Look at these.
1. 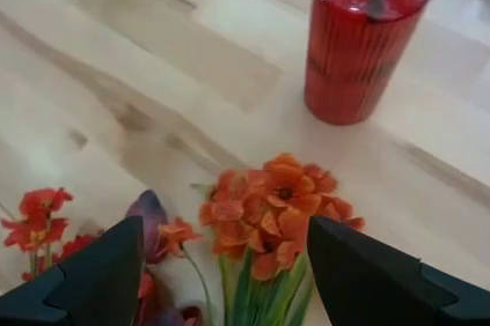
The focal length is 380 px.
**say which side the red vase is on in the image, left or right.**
right

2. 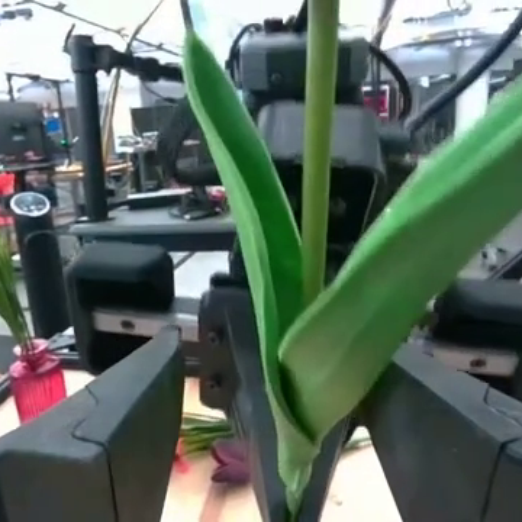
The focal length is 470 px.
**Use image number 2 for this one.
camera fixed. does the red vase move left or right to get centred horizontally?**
right

